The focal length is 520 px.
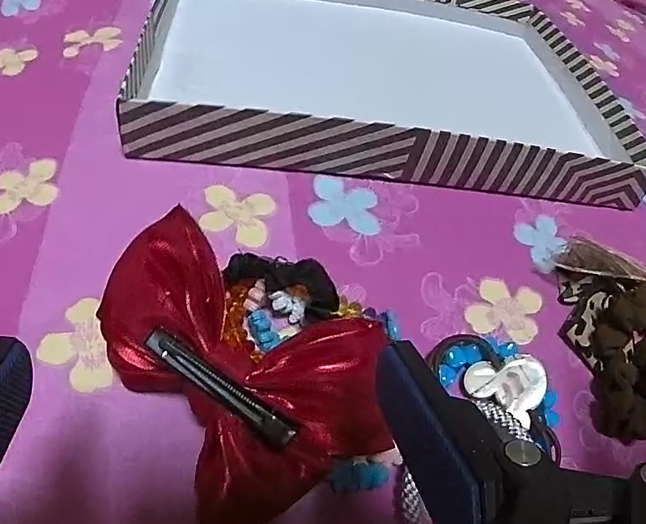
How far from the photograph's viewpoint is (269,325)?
0.195 meters

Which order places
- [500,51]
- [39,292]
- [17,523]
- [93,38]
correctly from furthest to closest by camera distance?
[500,51] → [93,38] → [39,292] → [17,523]

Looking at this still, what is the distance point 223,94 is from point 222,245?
0.375 feet

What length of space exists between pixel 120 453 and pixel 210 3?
0.344m

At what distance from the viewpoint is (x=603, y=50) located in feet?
1.624

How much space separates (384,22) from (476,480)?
392 millimetres

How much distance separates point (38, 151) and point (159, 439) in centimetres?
17.0

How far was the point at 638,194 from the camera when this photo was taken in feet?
0.965

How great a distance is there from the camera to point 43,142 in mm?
243

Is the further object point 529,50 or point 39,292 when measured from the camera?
point 529,50

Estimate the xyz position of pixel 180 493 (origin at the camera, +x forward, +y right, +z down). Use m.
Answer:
(0.157, -0.044, 0.079)

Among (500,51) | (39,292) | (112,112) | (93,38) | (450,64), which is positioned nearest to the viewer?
(39,292)

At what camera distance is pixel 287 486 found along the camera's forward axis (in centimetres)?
15.1

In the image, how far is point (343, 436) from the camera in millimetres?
159

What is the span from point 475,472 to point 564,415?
0.510 feet

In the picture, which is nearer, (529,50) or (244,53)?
(244,53)

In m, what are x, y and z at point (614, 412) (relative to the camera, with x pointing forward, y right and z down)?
(0.197, 0.133, 0.067)

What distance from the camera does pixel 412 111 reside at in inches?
12.54

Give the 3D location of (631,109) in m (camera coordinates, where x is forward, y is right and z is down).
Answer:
(0.414, 0.303, -0.132)

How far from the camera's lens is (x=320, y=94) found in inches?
12.27

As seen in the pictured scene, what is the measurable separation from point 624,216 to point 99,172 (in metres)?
0.323

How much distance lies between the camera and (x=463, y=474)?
80 mm
